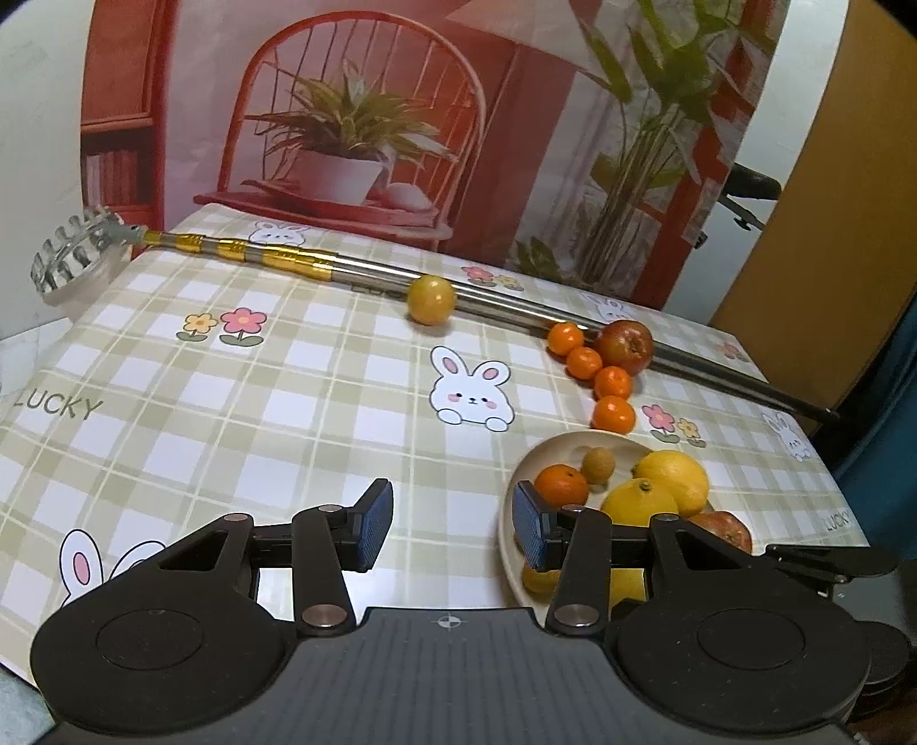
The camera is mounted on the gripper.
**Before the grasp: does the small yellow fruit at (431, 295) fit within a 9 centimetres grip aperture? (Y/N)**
Y

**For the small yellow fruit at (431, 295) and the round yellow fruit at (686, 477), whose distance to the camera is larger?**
The small yellow fruit

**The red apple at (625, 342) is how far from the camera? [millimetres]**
~397 millimetres

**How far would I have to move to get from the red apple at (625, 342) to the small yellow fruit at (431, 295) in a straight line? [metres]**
~0.20 metres

